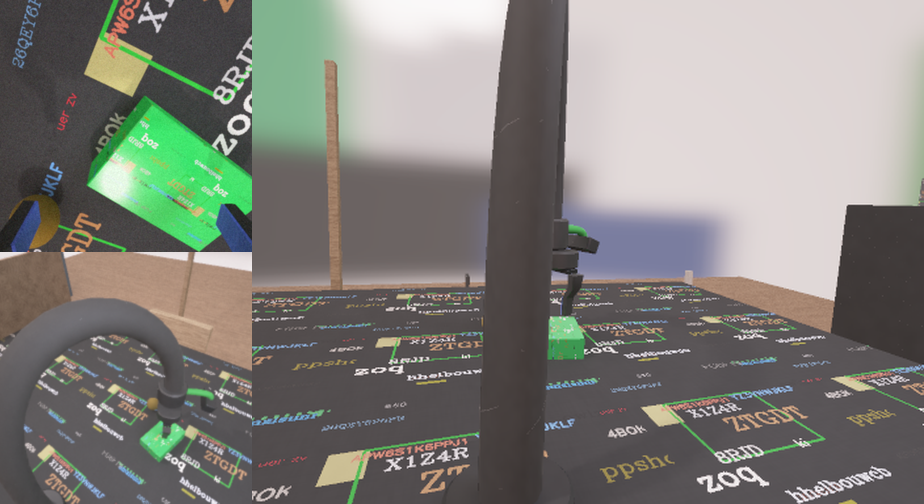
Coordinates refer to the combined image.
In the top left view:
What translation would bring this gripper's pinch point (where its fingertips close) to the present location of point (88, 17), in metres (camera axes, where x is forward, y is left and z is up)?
(0.013, 0.026, 0.120)

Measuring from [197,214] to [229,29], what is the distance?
13.0 cm

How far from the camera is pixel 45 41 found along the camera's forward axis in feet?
0.402

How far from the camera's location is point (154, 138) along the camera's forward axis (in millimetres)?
117

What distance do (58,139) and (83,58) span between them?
66 millimetres

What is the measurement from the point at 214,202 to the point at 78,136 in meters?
0.111

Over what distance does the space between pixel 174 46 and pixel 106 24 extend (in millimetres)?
48

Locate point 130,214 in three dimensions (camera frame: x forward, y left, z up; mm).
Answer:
(178, -4, -84)

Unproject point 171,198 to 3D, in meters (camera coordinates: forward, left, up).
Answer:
(0.134, -0.032, -0.051)

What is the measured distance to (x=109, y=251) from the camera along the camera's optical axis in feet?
0.634

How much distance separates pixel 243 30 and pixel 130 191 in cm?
13.1

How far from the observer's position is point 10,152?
14.9 cm

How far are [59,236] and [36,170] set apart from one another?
78mm

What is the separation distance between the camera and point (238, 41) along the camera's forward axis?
0.130 m

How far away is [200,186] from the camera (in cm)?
13.1

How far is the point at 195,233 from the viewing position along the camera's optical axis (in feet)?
0.480

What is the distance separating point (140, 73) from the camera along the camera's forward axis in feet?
0.439

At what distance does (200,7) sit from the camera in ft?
0.400

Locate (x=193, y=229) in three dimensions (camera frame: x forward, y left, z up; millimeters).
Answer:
(145, -50, -78)

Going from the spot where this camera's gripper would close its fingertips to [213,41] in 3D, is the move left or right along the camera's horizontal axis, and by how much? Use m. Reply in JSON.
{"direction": "right", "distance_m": 0.057}
